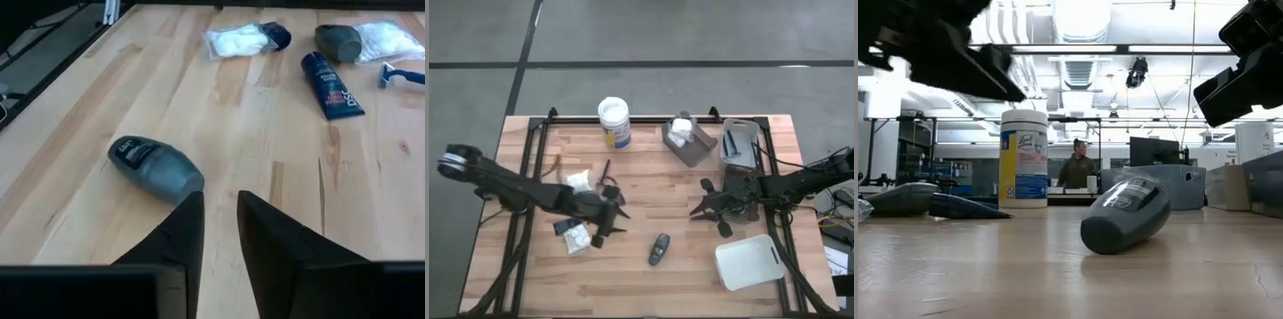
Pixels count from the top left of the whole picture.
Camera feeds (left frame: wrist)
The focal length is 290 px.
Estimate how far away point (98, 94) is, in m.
0.386
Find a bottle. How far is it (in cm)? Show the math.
Location: (156, 167)
Edges: (144, 189), (170, 145)
Span in the image = √((170 − 144)² + (189 − 145)²) = 51 px
Physical span ≈ 4.4 cm
Depth = focal length × physical span ÷ span in the image = 290 × 4.4 ÷ 51 = 25.0 cm
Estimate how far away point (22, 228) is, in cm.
24.8
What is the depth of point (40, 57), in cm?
228.9
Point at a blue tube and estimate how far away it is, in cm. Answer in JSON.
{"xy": [331, 84], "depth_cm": 34.2}
